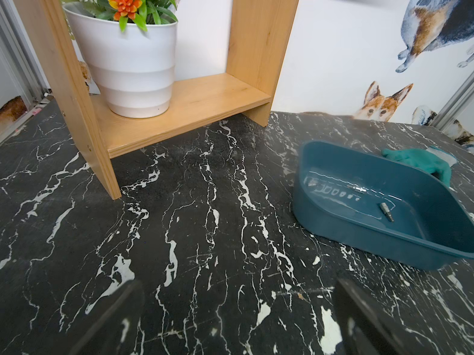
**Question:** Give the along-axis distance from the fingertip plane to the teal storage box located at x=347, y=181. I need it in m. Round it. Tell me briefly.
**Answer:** Something like 0.28 m.

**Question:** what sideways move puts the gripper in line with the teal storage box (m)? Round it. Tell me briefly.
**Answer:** Probably 0.21 m to the right.

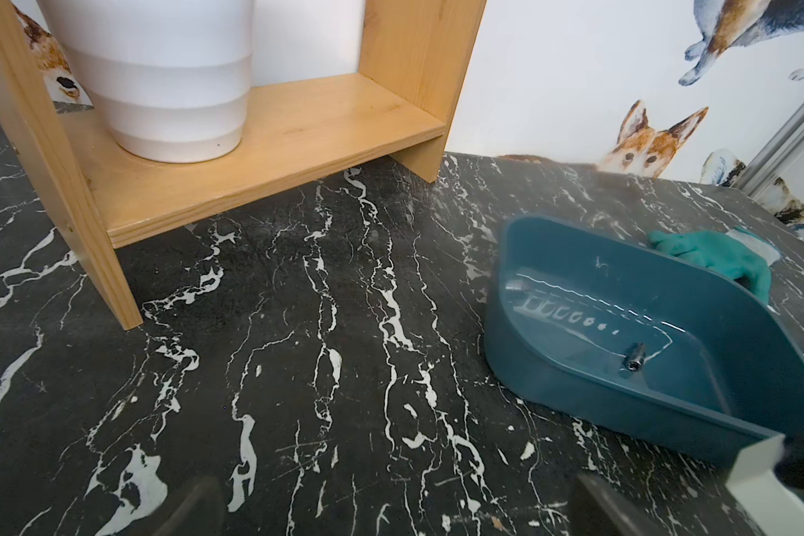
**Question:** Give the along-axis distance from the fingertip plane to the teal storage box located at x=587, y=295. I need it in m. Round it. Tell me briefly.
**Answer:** Something like 0.27 m.

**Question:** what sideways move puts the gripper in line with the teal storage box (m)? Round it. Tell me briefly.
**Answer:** Probably 0.19 m to the right.

